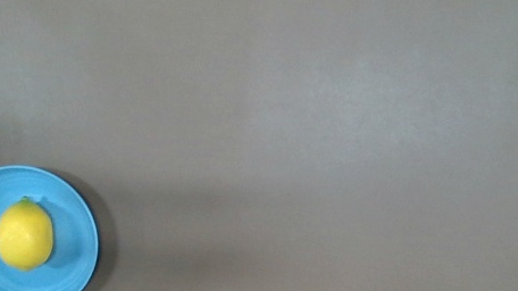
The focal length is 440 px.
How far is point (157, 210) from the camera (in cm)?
59.1
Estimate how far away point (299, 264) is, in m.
0.601
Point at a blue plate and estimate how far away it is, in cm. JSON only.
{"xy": [44, 289], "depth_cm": 59.1}
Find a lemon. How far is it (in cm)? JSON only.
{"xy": [24, 232], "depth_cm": 53.2}
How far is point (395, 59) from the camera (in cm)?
56.5
